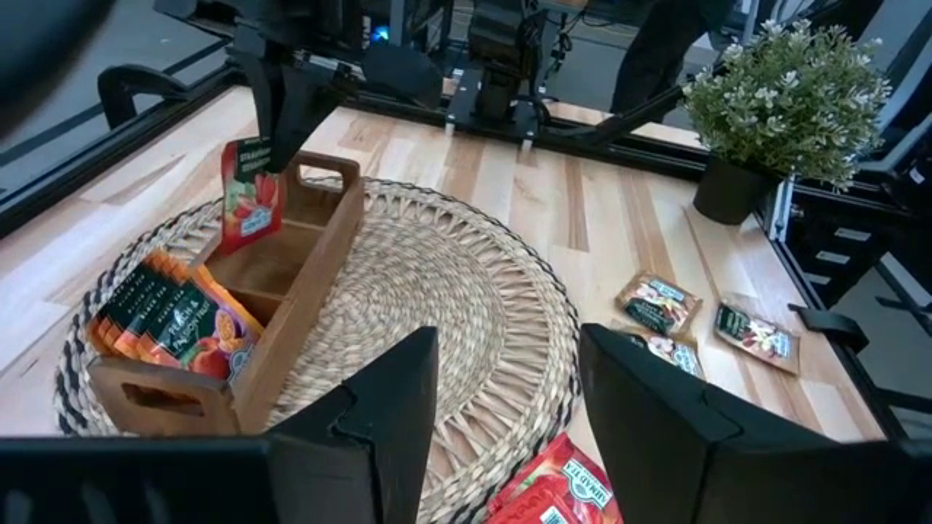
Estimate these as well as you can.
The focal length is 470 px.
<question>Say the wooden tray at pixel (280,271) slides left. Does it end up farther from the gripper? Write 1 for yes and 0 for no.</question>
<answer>1</answer>
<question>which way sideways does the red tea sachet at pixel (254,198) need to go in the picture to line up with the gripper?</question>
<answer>Right.</answer>
